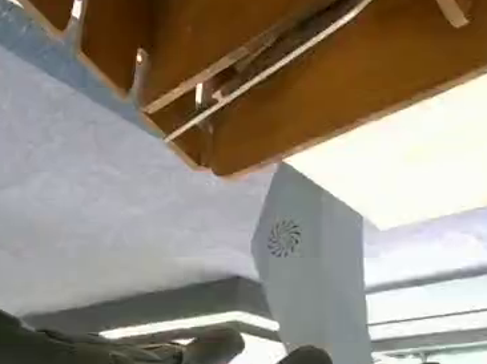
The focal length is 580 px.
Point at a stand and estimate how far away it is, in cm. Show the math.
Pixel: (309, 254)
Edge pixels: (261, 278), (364, 271)
Size in pixels = √((364 − 261)² + (278 − 271)²) = 103 px
Actual size ≈ 25.8 cm
Depth = focal length × actual size / size in pixels = 580 × 25.8 / 103 = 145.3 cm
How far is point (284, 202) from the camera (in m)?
1.430
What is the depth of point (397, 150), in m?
0.474
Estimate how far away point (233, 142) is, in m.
0.202
